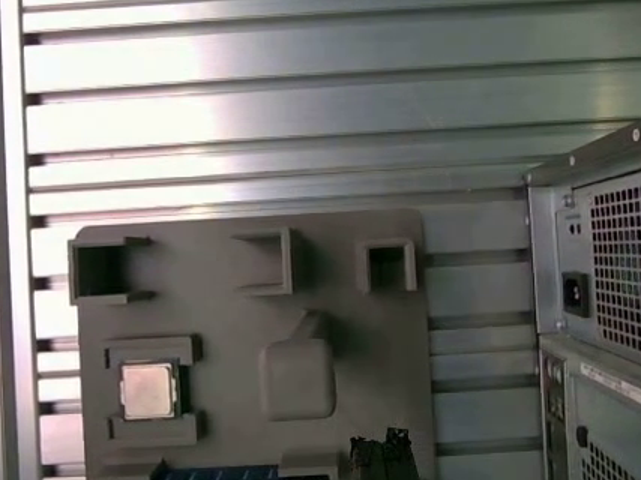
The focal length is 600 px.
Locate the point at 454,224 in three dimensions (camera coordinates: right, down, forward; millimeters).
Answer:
(85, -10, 375)

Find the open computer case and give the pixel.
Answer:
[620,302]

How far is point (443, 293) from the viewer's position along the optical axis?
374 mm

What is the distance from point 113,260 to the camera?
1.231 ft

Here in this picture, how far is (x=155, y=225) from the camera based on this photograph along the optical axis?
0.380m

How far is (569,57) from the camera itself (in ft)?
1.222

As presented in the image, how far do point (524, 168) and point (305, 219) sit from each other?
0.143 m

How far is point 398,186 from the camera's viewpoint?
0.377 metres

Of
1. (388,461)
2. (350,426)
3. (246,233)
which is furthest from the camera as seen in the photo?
(350,426)

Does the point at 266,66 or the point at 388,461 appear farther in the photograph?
the point at 266,66

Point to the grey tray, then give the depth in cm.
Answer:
(362, 359), 37.1 cm

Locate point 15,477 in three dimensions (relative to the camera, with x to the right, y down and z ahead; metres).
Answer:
(-0.196, 0.153, 0.390)

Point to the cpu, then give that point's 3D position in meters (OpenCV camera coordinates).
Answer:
(144, 389), at (-0.106, 0.090, 0.364)

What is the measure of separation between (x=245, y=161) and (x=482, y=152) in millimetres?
152

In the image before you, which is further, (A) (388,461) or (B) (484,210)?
(B) (484,210)

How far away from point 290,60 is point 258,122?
0.147 ft

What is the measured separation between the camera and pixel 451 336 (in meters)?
0.373

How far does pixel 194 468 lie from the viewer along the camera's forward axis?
1.228 feet

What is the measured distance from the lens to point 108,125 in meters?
0.389

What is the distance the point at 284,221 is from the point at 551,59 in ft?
0.660
